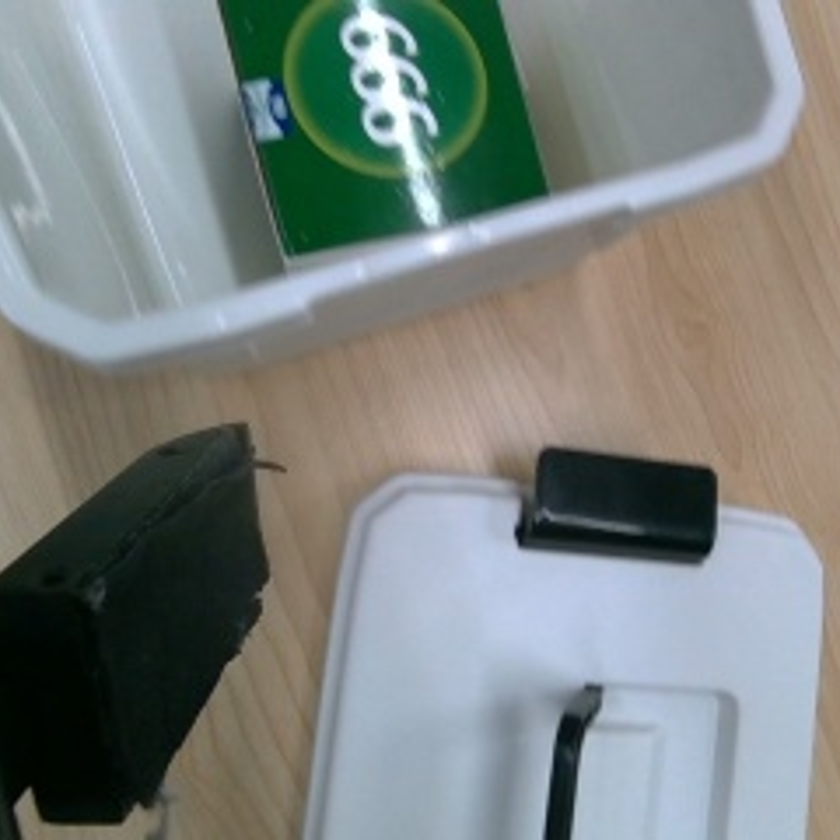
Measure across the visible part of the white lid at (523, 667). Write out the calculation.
True size ≈ 19.0 cm
Edge pixels: (329, 654), (814, 688)
Size in the image = sqrt((814 - 329)^2 + (688 - 654)^2) = 486 px
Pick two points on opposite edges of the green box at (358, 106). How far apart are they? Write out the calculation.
True size ≈ 7.3 cm
Edge pixels: (253, 131), (516, 71)
Size in the image = sqrt((516 - 253)^2 + (131 - 71)^2) = 270 px
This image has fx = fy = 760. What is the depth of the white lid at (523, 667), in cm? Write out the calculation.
Distance from the camera = focal length * true size / size in the image = 760 * 19.0 / 486 = 29.7 cm
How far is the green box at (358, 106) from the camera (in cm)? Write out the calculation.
Distance from the camera = focal length * true size / size in the image = 760 * 7.3 / 270 = 20.5 cm
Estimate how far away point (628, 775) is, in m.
0.288
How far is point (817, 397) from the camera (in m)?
0.316
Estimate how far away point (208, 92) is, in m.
0.269
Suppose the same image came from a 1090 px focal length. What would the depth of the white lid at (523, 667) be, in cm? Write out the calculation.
Distance from the camera = focal length * true size / size in the image = 1090 * 19.0 / 486 = 42.6 cm
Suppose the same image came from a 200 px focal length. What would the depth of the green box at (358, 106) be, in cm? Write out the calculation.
Distance from the camera = focal length * true size / size in the image = 200 * 7.3 / 270 = 5.4 cm
